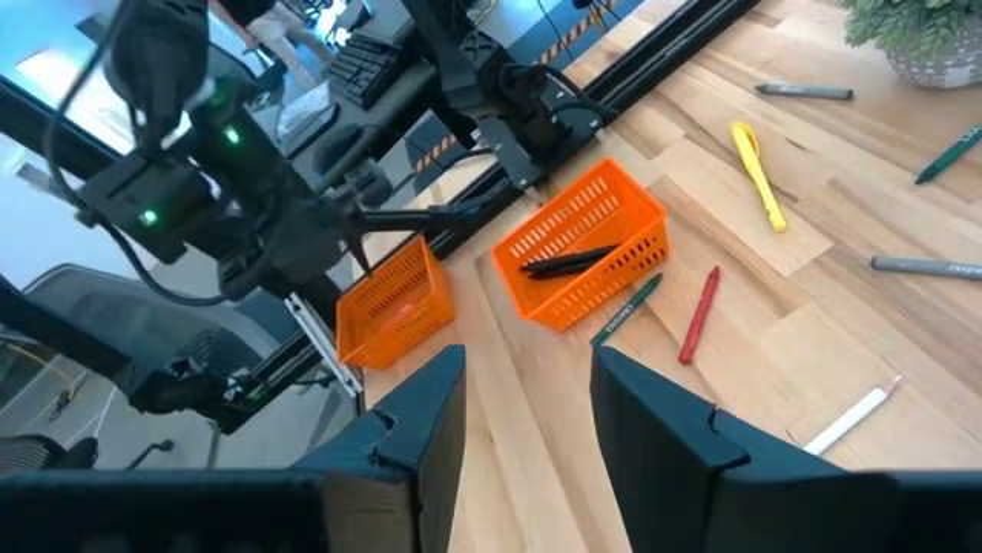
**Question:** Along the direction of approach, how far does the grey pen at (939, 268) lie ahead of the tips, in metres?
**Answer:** Approx. 0.20 metres

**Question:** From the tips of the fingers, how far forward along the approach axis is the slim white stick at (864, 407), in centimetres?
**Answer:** Approx. 16 centimetres

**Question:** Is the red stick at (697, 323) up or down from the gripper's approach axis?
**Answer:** Down

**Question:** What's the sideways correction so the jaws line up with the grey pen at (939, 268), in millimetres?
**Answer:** 278 millimetres right

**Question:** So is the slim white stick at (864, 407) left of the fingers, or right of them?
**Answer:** Right

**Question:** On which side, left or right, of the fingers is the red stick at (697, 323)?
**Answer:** Right

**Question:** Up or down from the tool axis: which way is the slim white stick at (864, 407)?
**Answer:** Down

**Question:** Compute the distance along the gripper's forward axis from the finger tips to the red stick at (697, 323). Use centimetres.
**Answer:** Approx. 26 centimetres

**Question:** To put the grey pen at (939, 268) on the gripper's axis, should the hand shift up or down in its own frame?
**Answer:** Down

